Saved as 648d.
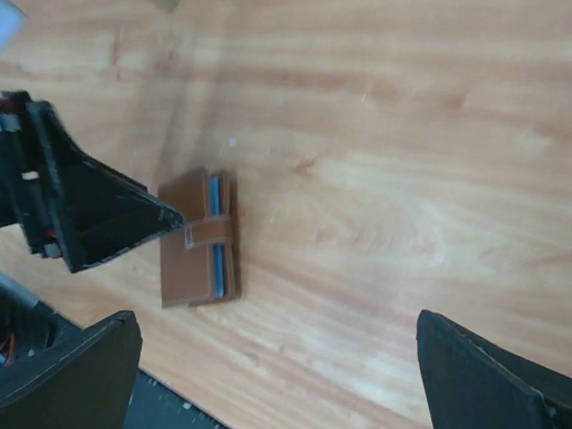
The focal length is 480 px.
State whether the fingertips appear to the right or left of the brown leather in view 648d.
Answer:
right
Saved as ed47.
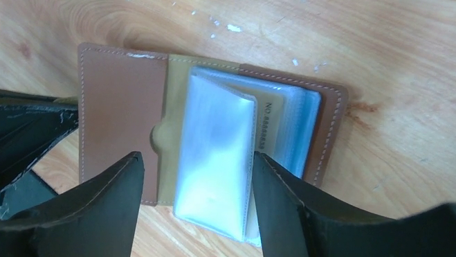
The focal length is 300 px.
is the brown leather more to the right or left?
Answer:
left
